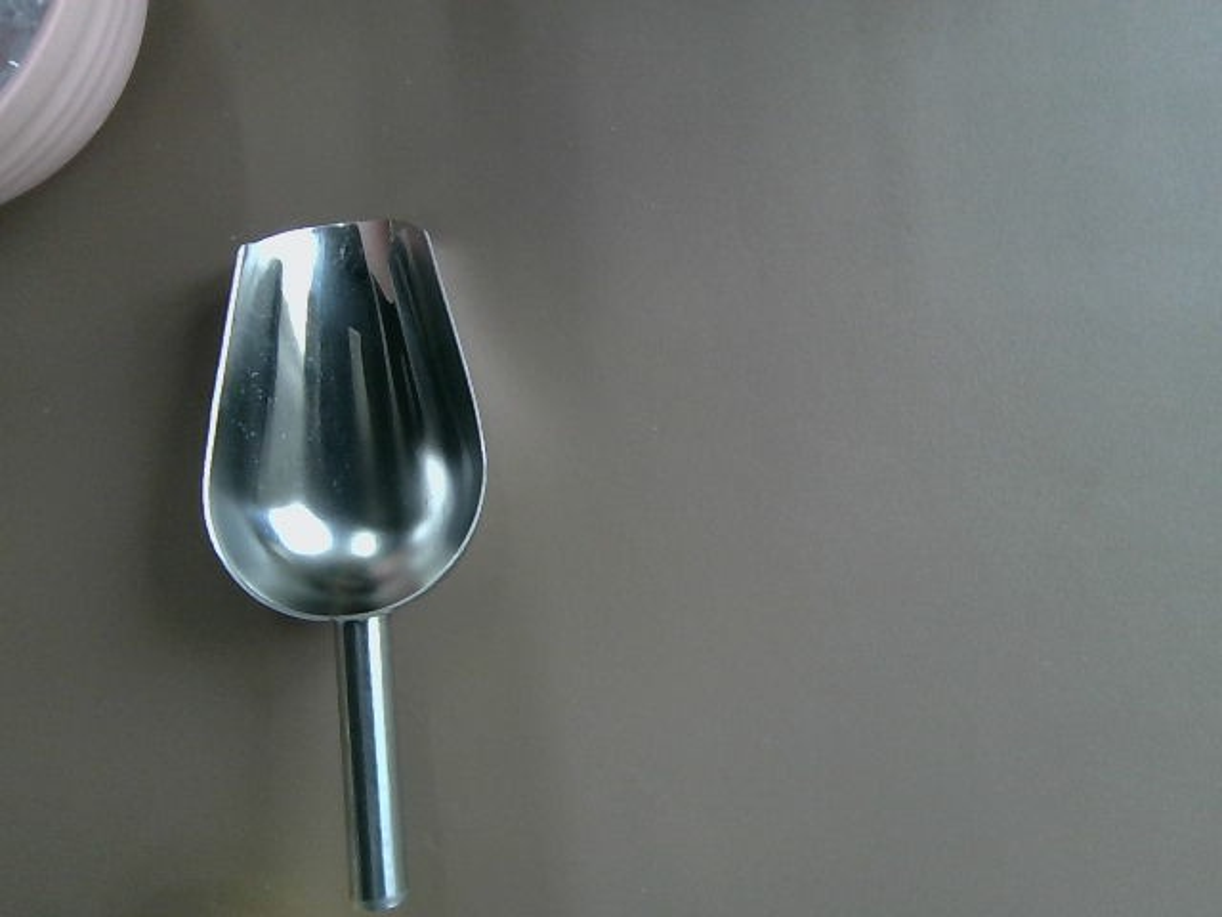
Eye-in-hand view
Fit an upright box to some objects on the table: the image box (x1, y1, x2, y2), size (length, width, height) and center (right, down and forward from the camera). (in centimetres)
- stainless steel scoop: [204, 220, 485, 909], [23.0, 9.2, 4.6], [-8.7, 3.0, 31.3] cm

